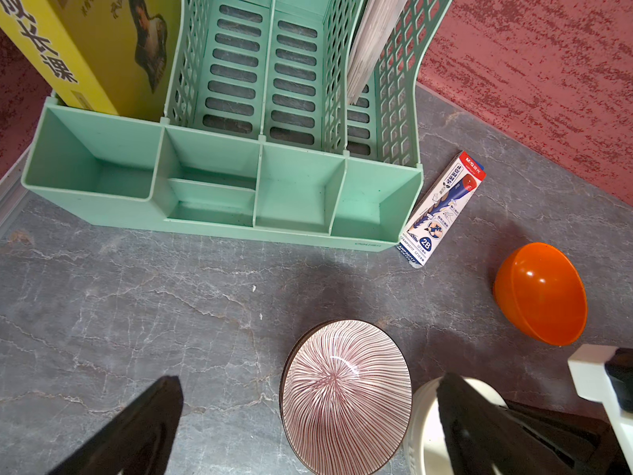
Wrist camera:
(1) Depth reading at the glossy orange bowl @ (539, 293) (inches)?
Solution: 14.3 inches or so.
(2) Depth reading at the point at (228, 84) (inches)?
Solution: 13.2 inches or so.
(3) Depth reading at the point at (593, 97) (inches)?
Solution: 15.3 inches or so.
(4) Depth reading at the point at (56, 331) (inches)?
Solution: 9.2 inches or so.
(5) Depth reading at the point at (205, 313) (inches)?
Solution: 10.7 inches or so.
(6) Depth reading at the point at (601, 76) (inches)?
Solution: 14.4 inches or so.
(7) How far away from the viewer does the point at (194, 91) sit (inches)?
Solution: I'd estimate 11.9 inches.
